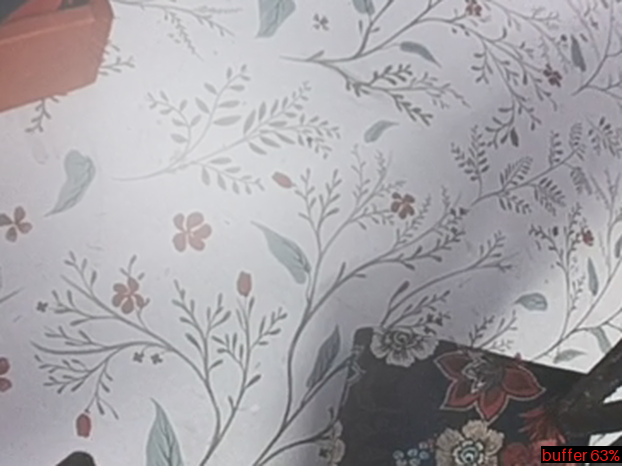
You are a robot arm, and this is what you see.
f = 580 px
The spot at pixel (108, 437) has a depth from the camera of 0.19 metres.
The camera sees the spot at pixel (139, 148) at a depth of 0.22 metres.
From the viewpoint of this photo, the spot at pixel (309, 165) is 0.26 metres away.
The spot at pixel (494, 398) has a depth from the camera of 0.19 metres.
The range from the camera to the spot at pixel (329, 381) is 0.23 metres.
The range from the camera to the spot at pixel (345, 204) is 0.26 metres.
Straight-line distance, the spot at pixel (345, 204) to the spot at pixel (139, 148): 0.09 metres.
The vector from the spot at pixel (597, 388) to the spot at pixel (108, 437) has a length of 0.17 metres.
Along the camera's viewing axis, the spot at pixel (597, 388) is 0.18 metres out.
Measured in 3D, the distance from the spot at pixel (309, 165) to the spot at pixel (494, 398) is 0.13 metres.
